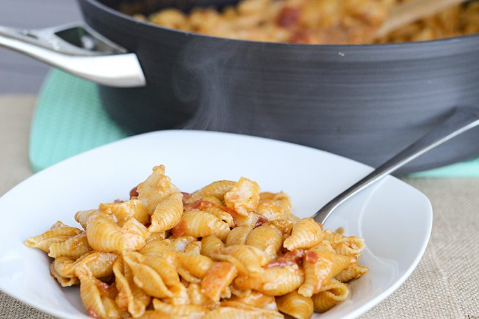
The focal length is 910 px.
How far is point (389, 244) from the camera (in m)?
0.45
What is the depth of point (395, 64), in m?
0.52
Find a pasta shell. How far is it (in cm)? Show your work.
Position in the image: (273, 281)
Edge pixels: (234, 284), (304, 277)
Size in pixels = √((304 − 234)² + (284 − 277)²) = 70 px
Real size ≈ 3.1 cm
Distance from the camera = focal length × real size ÷ size in pixels = 910 × 3.1 ÷ 70 = 40.3 cm
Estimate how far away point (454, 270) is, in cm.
50.4
